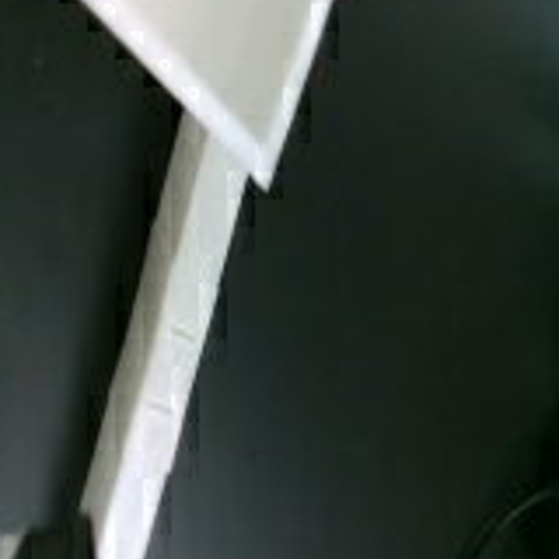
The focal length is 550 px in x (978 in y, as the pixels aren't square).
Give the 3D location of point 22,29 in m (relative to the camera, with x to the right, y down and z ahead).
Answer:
(-0.095, -0.052, 0.206)

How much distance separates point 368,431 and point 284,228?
101 millimetres

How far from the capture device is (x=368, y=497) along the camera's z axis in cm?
34.6

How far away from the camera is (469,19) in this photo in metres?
0.300

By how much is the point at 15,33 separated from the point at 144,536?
4.90 inches

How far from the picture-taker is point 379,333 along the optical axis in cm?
32.0

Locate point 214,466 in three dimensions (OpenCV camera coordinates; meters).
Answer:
(-0.034, 0.055, 0.287)

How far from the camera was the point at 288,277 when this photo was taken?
0.283 meters

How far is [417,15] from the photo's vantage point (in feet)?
0.932

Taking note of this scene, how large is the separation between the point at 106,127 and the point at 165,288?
0.045 meters

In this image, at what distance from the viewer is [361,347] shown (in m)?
0.316

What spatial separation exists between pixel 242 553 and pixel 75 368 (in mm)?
115

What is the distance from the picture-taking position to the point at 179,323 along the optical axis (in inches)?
8.91

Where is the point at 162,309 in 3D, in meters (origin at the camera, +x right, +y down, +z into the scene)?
(-0.047, 0.007, 0.223)

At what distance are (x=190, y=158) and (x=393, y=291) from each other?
0.141m

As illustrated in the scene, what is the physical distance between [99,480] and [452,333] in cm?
21.8

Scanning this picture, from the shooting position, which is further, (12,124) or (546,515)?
(546,515)

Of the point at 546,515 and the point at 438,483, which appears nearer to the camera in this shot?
the point at 438,483

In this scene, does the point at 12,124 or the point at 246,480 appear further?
the point at 246,480

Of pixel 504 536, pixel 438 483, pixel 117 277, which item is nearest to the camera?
pixel 117 277

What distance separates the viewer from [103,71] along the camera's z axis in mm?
222

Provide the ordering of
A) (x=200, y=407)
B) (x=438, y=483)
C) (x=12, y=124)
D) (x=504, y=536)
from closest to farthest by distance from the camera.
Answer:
1. (x=12, y=124)
2. (x=200, y=407)
3. (x=438, y=483)
4. (x=504, y=536)

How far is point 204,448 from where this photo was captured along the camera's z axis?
0.926ft
